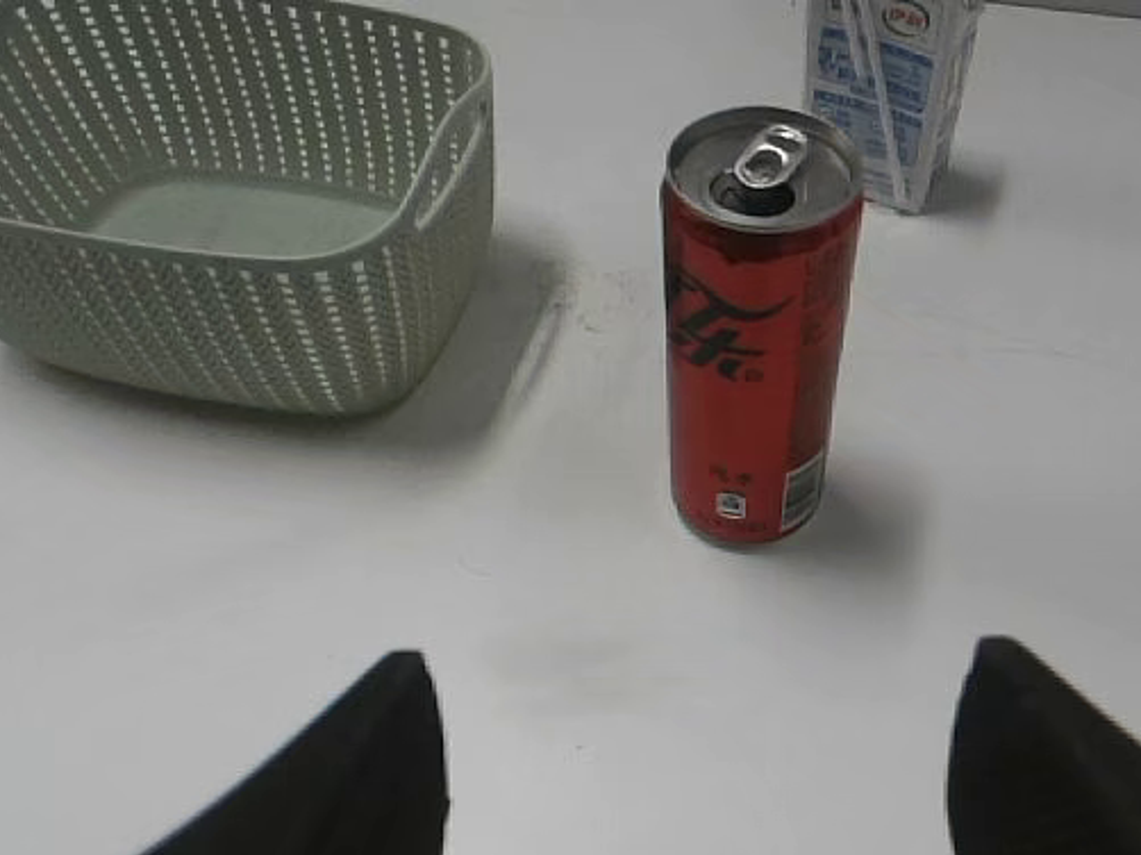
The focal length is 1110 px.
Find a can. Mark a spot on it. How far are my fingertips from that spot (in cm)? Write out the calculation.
Where the fingertips would meet: at (703, 738), depth ≈ 12.1 cm
Can: at (762, 180), depth ≈ 28.9 cm
Forward = object depth − fingertip depth = 28.9 − 12.1 = 16.8 cm
Right of the fingertips ≈ 1.4 cm
Down from the fingertips ≈ -10.9 cm
Distance = √(forward² + right² + down²) = √(16.8² + 1.4² + (-10.9)²) = 20.1 cm
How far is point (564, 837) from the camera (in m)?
0.329
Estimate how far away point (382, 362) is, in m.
0.407
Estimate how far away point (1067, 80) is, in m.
0.578
